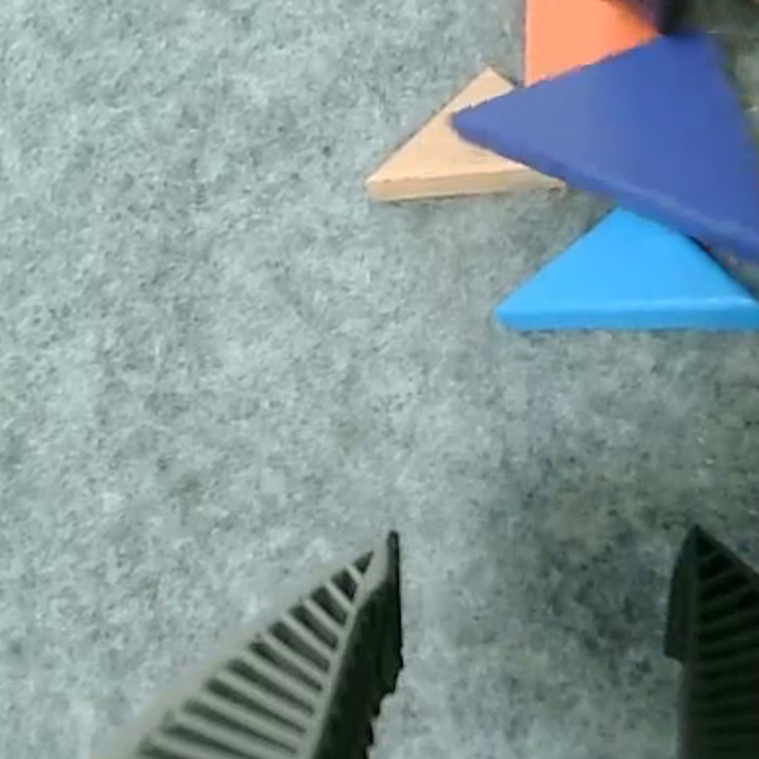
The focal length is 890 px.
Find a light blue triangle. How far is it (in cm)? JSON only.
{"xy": [634, 284], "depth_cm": 14.0}
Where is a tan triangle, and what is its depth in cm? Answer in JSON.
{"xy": [439, 163], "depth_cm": 16.2}
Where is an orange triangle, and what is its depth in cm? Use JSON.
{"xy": [576, 16], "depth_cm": 15.8}
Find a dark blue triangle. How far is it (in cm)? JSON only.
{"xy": [644, 124], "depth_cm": 14.1}
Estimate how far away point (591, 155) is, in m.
0.14
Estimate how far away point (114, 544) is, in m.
0.17
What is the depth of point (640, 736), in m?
0.13
